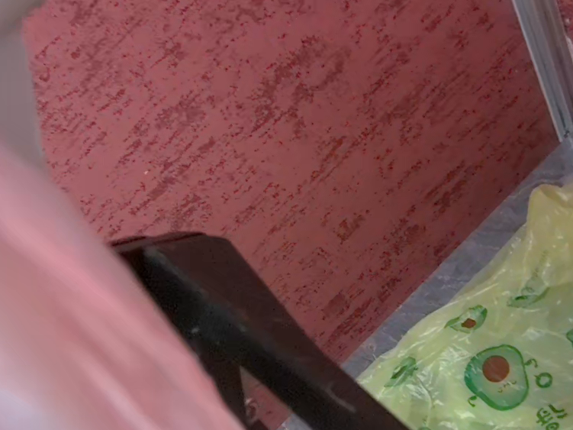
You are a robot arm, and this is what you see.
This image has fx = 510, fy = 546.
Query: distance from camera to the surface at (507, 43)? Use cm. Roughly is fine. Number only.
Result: 68
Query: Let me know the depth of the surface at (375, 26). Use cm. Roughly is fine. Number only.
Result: 62
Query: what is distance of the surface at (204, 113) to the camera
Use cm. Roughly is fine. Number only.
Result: 57
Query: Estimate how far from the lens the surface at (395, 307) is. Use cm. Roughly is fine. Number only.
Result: 73
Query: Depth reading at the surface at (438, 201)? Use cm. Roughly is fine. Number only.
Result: 71
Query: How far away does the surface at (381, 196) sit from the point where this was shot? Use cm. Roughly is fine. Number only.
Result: 67
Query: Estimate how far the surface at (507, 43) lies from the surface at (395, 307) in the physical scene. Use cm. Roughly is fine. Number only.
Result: 35
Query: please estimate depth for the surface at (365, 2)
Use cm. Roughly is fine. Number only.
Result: 60
